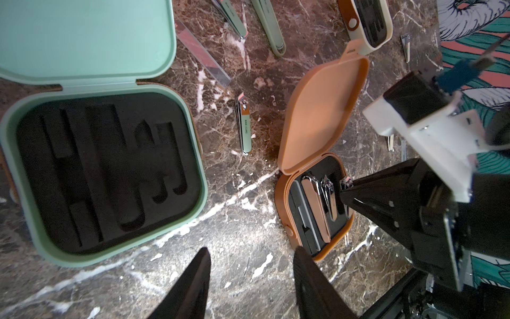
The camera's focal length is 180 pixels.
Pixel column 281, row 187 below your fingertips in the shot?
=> No.
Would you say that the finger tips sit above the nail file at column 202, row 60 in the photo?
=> No.
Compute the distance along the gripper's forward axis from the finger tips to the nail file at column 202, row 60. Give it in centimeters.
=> The nail file at column 202, row 60 lies ahead of the gripper tips, along the gripper axis, by 13.5 centimeters.
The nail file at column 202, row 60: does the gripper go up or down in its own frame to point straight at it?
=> For pointing at the nail file at column 202, row 60, the required vertical shift in the gripper's frame is up.
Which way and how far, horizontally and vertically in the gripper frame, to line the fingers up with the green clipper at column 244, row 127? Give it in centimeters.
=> Aligning the claw with the green clipper at column 244, row 127 in the end effector's frame takes 0.6 centimeters to the left and 2.8 centimeters up.
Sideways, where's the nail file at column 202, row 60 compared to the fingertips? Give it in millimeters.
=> Taken left-right from the claw, the nail file at column 202, row 60 is located 47 millimeters to the left.
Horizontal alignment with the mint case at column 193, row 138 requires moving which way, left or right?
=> The mint case at column 193, row 138 lies to the gripper's left.
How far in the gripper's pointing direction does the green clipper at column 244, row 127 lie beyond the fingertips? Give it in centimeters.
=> Along the gripper's pointing direction, the green clipper at column 244, row 127 lies ahead of the fingertips by 11.7 centimeters.
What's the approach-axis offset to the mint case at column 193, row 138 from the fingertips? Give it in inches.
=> The approach-axis offset between the TCP and the mint case at column 193, row 138 is 3.1 inches.
